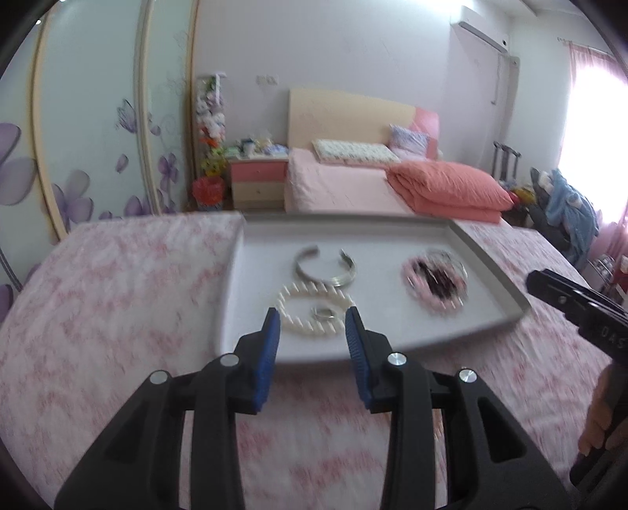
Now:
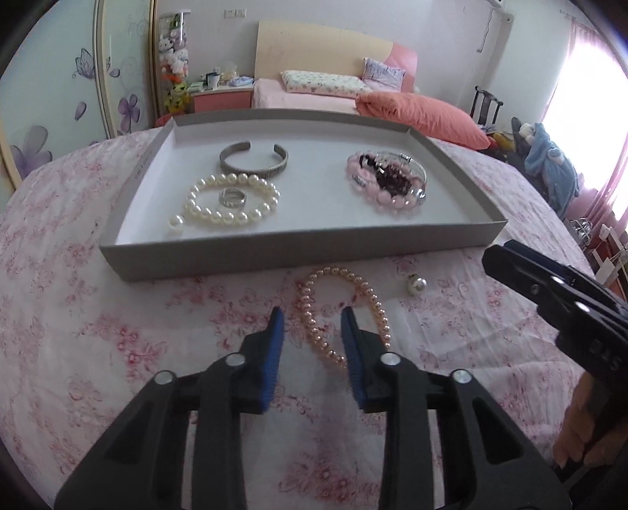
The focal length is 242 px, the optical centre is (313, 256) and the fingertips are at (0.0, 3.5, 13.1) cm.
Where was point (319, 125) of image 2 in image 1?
[375, 228]
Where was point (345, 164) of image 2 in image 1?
[401, 269]
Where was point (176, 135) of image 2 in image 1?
[245, 231]
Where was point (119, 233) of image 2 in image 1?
[223, 340]
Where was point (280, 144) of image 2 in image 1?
[345, 250]
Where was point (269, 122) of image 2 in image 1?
[332, 226]
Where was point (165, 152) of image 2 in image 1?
[240, 252]
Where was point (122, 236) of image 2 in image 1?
[224, 342]
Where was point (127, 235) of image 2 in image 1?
[226, 340]
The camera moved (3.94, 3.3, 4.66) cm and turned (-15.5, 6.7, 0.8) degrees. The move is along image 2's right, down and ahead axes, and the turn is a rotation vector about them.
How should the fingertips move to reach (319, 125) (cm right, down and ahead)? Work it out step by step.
Match in image 1: (375, 228)
Lens distortion: too large to triangulate
Depth: about 27.2 cm
Right of the camera: about 0.8 cm
Down from the camera: about -16.4 cm
Offset = (right, down, depth) - fingertips = (0.8, -16.4, 27.2) - (0.0, 3.5, 13.1) = (0.8, -19.9, 14.1) cm
Would closing now pinch that exact spot? no
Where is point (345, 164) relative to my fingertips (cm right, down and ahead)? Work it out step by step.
Match in image 1: (401, 269)
Lens distortion: too large to triangulate
Depth: about 24.1 cm
Right of the camera: about 3.5 cm
Down from the camera: about -9.7 cm
Offset = (right, down, depth) - fingertips = (3.5, -9.7, 24.1) - (0.0, 3.5, 13.1) = (3.5, -13.2, 11.0) cm
Would closing now pinch that exact spot? no
